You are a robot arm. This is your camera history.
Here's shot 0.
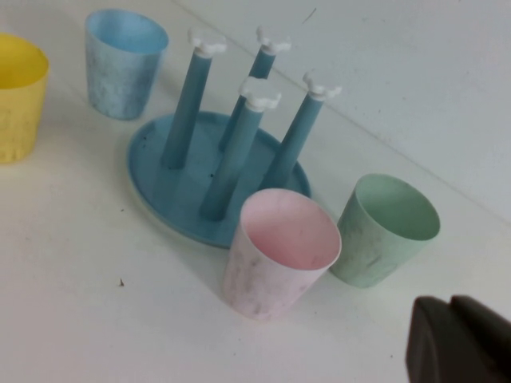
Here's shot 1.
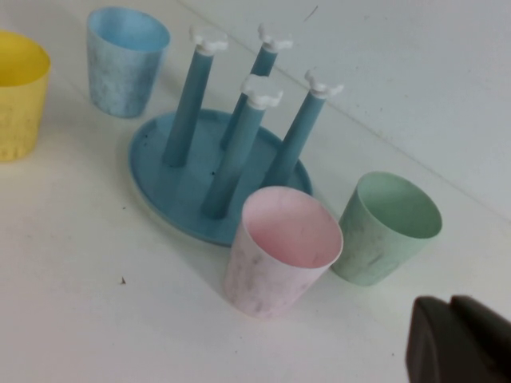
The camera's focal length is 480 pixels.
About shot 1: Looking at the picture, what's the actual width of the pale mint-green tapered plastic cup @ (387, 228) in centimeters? 6.9 cm
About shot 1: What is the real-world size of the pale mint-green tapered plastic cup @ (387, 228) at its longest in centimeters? 10.3 cm
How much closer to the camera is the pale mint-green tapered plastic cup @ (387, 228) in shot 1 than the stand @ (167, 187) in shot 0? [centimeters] 7.2 cm
